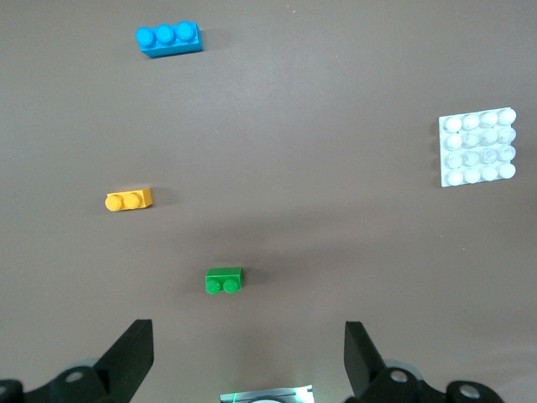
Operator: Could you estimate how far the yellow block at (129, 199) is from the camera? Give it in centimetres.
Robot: 54.0
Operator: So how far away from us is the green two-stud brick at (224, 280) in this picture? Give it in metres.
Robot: 0.581
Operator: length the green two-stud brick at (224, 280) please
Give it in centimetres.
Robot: 6.5
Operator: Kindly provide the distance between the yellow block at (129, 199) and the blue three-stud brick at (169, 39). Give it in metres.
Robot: 0.262
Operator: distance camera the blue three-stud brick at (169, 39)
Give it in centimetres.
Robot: 50.2
